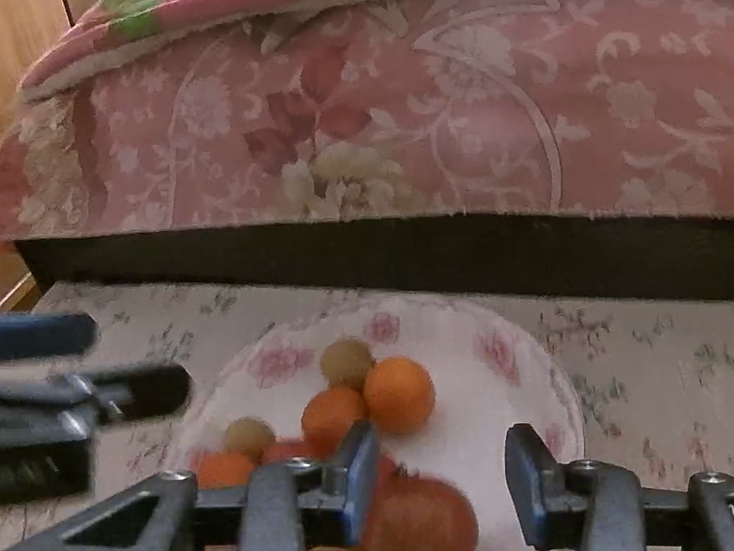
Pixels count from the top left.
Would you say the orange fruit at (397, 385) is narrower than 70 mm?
yes
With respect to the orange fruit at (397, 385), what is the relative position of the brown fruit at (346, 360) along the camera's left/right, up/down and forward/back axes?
left 27 mm, up 8 mm and forward 26 mm
